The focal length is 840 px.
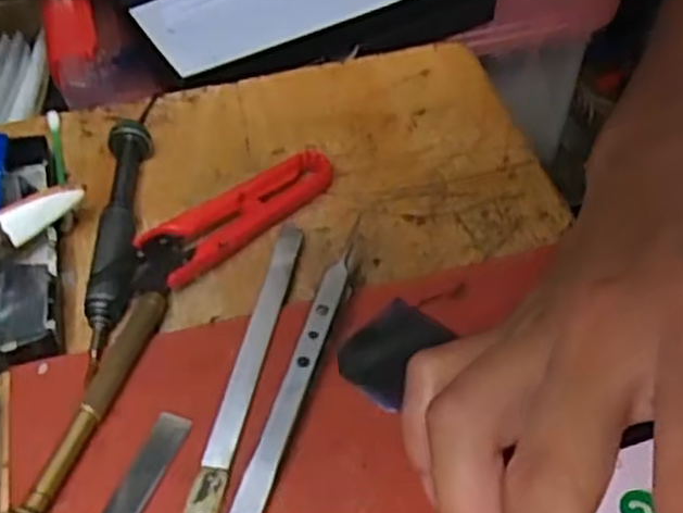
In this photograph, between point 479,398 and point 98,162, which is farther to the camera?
point 98,162

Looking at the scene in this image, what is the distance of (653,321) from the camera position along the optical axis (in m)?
0.202

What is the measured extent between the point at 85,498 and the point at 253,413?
55mm

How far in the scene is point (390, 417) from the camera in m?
0.262

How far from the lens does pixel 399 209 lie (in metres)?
0.328

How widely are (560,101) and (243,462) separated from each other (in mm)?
372

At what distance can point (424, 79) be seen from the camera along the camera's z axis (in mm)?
379

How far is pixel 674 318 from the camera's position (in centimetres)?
20.0

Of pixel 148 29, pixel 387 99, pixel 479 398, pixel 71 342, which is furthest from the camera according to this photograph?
pixel 148 29

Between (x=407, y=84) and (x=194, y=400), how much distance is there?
0.595 feet

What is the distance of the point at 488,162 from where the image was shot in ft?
1.124

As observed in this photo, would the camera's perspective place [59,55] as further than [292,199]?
Yes

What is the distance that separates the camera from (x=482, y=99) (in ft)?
1.209

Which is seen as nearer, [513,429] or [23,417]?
[513,429]

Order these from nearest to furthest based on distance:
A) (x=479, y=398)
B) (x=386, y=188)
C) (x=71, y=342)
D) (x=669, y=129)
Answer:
1. (x=479, y=398)
2. (x=669, y=129)
3. (x=71, y=342)
4. (x=386, y=188)

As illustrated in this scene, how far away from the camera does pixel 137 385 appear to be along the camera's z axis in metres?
0.271

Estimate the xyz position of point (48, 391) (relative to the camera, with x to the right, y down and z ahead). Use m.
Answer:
(-0.097, 0.045, 0.274)

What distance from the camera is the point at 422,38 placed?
42.9 cm

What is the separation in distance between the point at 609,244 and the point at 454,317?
0.225ft

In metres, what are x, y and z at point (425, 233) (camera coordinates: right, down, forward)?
(0.032, -0.009, 0.320)

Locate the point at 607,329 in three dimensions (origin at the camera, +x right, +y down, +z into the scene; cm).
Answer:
(6.6, 1.8, 20.8)

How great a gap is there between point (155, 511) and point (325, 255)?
0.114 metres

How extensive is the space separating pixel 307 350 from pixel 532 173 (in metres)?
0.129
